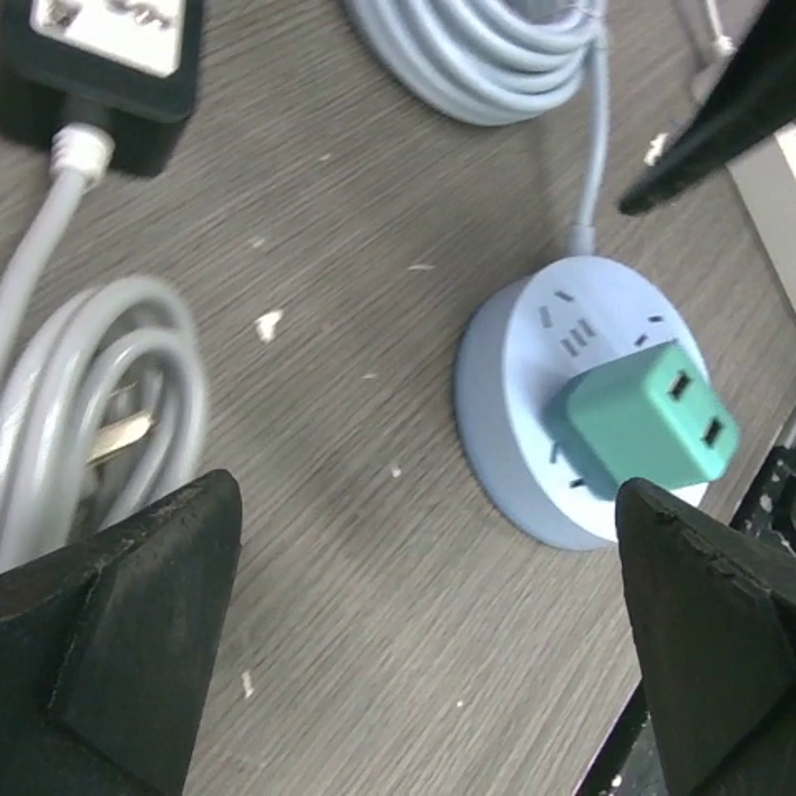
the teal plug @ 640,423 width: 5.1 cm
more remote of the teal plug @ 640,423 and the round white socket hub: the round white socket hub
